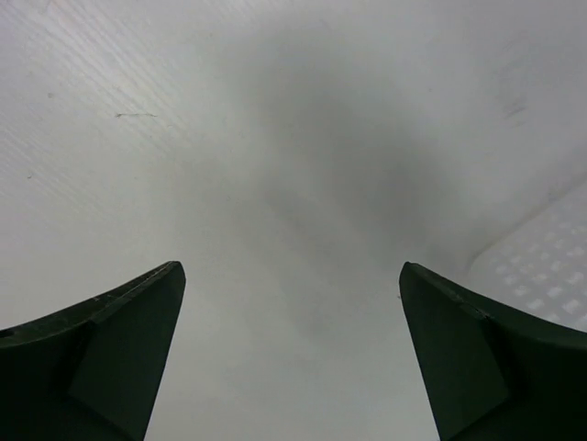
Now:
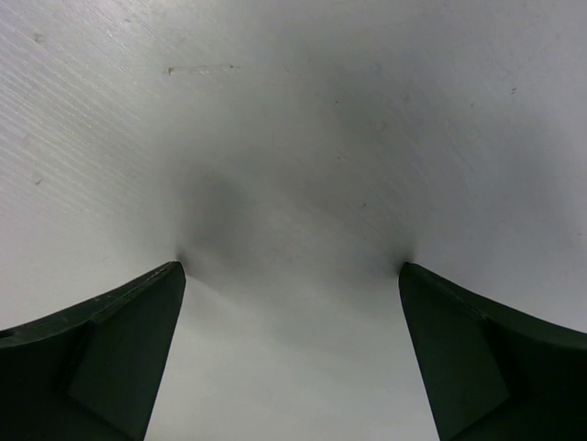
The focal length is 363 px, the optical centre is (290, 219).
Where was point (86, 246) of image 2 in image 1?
[54, 225]
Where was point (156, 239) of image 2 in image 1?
[102, 219]
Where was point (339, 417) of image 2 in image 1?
[240, 392]
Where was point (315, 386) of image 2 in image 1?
[217, 355]
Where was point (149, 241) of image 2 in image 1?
[97, 221]
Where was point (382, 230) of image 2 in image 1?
[242, 213]
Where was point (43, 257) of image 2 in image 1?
[21, 234]
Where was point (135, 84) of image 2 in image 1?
[99, 120]
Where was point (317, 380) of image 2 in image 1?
[218, 349]
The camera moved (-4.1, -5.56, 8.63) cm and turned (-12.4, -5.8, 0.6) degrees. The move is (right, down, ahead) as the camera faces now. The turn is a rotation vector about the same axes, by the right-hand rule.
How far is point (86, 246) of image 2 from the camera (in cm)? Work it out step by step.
Same point in image 1: (54, 225)
Lens distortion: small
With the camera's turn undone = (54, 225) rotated by (12.4, 5.8, -0.6) degrees = (99, 150)
Parallax in y = 150 - 246 = -96 px
Pixels from centre = 150 - 219 = -69 px
Depth = (focal length * move down - pixels from centre * move ahead) / parallax = (363 * (-5.56) - (-69) * 8.63) / (-96) = (-2018.28 - (-595.47)) / (-96) = -1422.81 / (-96) = 14.8 cm
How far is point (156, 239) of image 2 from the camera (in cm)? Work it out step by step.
Same point in image 1: (102, 219)
Lens distortion: small
With the camera's turn undone = (102, 219) rotated by (12.4, 5.8, -0.6) degrees = (143, 143)
Parallax in y = 143 - 239 = -96 px
Pixels from centre = 143 - 219 = -76 px
Depth = (focal length * move down - pixels from centre * move ahead) / parallax = (363 * (-5.56) - (-76) * 8.63) / (-96) = (-2018.28 - (-655.88)) / (-96) = -1362.4 / (-96) = 14.2 cm
